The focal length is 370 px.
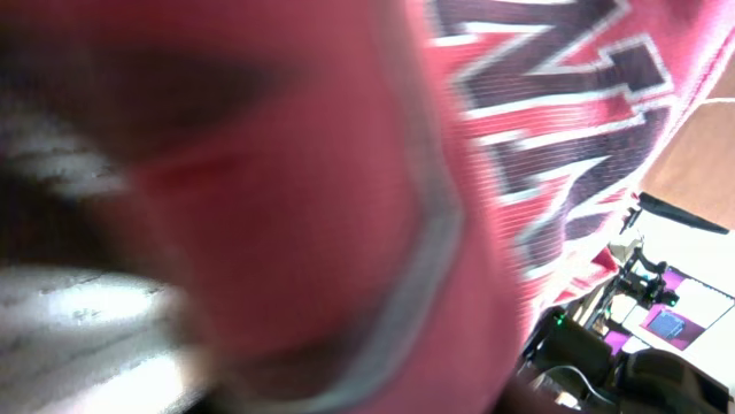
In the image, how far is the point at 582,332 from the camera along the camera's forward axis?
1.208 feet

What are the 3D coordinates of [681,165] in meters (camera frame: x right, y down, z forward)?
(0.597, -0.082, 0.708)

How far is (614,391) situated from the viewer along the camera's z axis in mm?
320

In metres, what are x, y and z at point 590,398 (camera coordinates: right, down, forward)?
(0.200, 0.173, 0.336)

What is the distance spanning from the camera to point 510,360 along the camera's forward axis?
76 millimetres

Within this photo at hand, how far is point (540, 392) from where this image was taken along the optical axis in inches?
2.46

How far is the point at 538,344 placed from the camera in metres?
0.38

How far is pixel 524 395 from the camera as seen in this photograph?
0.07m

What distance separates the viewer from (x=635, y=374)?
0.32 metres

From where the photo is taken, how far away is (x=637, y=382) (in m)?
0.31

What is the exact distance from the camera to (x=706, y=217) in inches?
27.68
